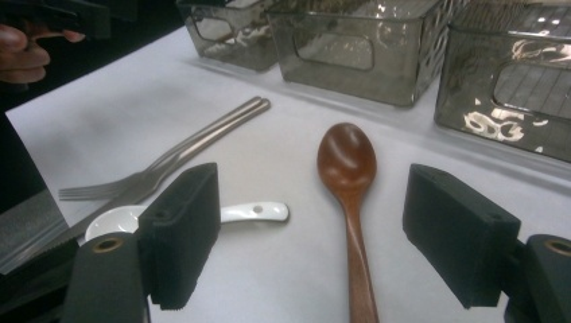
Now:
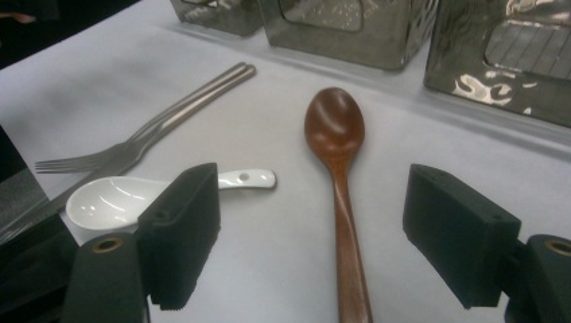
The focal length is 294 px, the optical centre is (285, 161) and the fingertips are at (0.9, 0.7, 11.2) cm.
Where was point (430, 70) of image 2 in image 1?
[440, 107]
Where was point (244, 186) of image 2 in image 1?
[257, 218]
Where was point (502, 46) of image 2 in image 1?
[511, 84]
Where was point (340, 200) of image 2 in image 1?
[352, 234]
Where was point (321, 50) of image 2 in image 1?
[333, 86]
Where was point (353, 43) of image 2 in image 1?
[364, 80]
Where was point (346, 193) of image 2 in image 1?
[359, 227]
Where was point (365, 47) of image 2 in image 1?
[376, 84]
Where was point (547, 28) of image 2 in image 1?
[554, 70]
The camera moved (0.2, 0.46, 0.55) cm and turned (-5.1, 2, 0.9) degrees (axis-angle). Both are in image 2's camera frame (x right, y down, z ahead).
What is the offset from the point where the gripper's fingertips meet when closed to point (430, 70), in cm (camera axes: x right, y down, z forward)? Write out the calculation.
In image 1: (440, 107)
Lens distortion: small
With the camera's turn undone = (440, 107) rotated by (5.1, -2, -0.9) degrees = (429, 78)
Parallax in y = 78 - 70 = 8 px, too small to triangulate
Depth ≈ 21.1 cm
Right of the camera = (x - centre x) × depth / focal length = (430 - 285) × 21.1 / 294 = 10.4 cm
Down from the camera = (y - centre y) × depth / focal length = (70 - 161) × 21.1 / 294 = -6.5 cm
Offset = (right, down, depth) - fingertips = (10.4, -6.5, 21.1) - (0.9, 0.7, 11.2) = (9.5, -7.2, 9.9) cm
Between the fingers? no
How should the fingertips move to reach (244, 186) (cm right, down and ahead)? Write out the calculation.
In image 1: (257, 218)
Lens distortion: small
With the camera's turn undone = (257, 218) rotated by (5.1, -2, -0.9) degrees = (248, 192)
Parallax in y = 192 - 186 = 6 px, too small to triangulate
Depth ≈ 18.6 cm
Right of the camera = (x - centre x) × depth / focal length = (244 - 285) × 18.6 / 294 = -2.6 cm
Down from the camera = (y - centre y) × depth / focal length = (186 - 161) × 18.6 / 294 = 1.6 cm
Offset = (right, down, depth) - fingertips = (-2.6, 1.6, 18.6) - (0.9, 0.7, 11.2) = (-3.5, 0.9, 7.4) cm
Between the fingers? no
